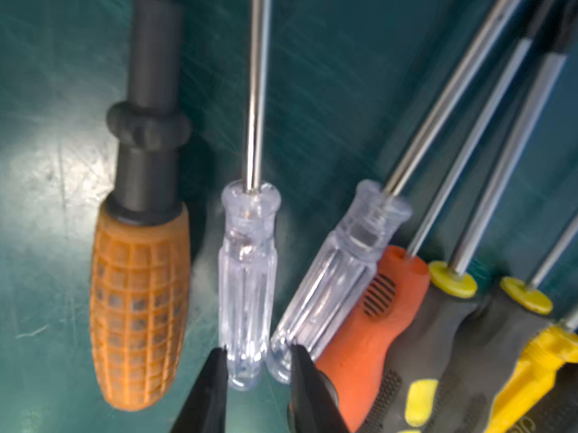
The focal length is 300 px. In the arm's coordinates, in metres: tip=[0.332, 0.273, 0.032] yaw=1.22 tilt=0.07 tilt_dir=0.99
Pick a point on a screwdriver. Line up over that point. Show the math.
Screwdriver: at (139, 288)
Spot straight below the gripper: (264, 356)
Offset right in the picture ≈ -0.031 m
Offset up in the picture ≈ 0.041 m
Picture right, in the arm's axes = (cos(yaw), sin(yaw)) = (cos(1.22), sin(1.22)) = (0.344, 0.939)
Picture up, in the arm's axes = (-sin(yaw), cos(yaw)) = (-0.939, 0.344)
Move = offset right × picture right + offset up × picture up = -0.031 × (0.344, 0.939) + 0.041 × (-0.939, 0.344) = (-0.049, -0.015) m
New position = tip + move = (0.332, 0.273) + (-0.049, -0.015) = (0.283, 0.258) m
Length of the move = √((-0.049)² + (-0.015)²) = 0.051 m
Lined up before the move (within 0.02 m)? 0.051 ≥ 0.02, so no
